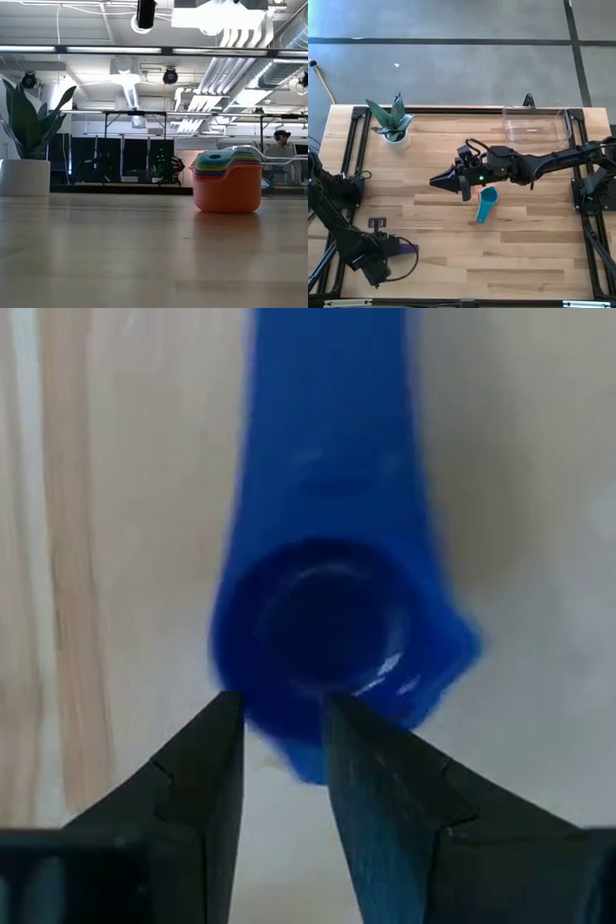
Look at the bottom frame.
- What distance separates the separate blue cup at column 334, row 634 from the camera? Answer in cm. Leave out the unit.
= 13.2
- Is the separate blue cup at column 334, row 634 on the left or right of the gripper as seen in the photo?
= right
